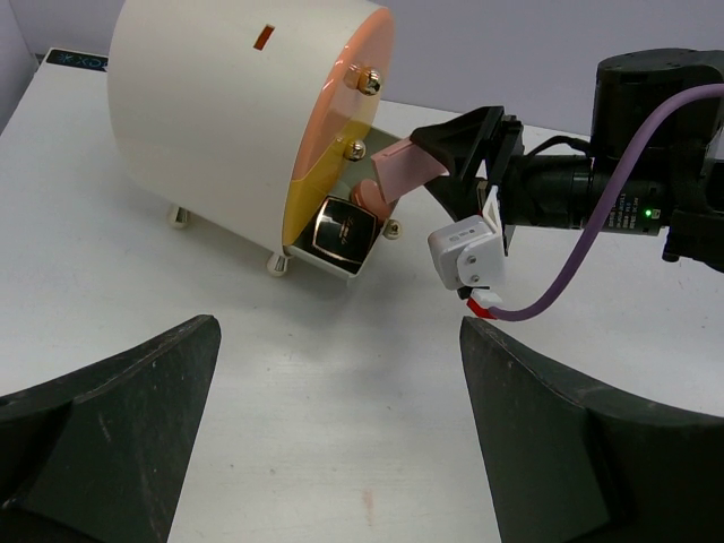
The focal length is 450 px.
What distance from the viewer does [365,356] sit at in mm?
462

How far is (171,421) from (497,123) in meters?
0.32

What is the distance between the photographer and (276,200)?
13.85 inches

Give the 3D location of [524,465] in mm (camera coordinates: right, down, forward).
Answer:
(36, 40, 93)

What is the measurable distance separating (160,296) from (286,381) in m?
0.15

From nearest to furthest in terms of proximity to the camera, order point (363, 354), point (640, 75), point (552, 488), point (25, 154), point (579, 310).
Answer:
point (552, 488), point (640, 75), point (363, 354), point (25, 154), point (579, 310)

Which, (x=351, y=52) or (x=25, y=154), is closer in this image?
(x=351, y=52)

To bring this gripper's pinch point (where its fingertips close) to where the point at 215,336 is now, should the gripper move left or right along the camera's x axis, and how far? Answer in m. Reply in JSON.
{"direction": "left", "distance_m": 0.041}

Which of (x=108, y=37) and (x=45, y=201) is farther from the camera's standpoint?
(x=108, y=37)

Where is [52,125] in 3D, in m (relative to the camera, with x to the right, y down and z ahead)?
(-0.362, -0.182, 0.529)

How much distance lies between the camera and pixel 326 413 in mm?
420

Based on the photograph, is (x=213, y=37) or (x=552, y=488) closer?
(x=552, y=488)

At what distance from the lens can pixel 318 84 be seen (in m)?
0.31

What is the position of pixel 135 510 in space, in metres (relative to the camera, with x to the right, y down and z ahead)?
(-0.048, 0.051, 0.096)

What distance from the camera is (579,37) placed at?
65.8 cm

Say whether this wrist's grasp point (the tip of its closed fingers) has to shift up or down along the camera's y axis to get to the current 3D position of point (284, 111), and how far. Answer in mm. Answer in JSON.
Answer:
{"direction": "up", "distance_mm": 133}

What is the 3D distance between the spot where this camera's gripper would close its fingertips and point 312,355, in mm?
308

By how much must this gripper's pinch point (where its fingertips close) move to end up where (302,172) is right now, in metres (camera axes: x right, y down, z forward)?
(-0.033, -0.095, 0.189)

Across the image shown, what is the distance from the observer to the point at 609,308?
58.2cm

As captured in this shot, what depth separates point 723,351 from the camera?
0.58 metres

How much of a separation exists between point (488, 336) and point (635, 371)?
0.52 m

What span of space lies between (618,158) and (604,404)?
280 millimetres

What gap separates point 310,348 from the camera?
452mm

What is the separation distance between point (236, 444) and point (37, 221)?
314 millimetres

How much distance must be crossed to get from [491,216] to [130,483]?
0.888 feet

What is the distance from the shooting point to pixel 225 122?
32.5 cm

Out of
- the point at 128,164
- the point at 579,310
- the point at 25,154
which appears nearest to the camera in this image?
the point at 128,164
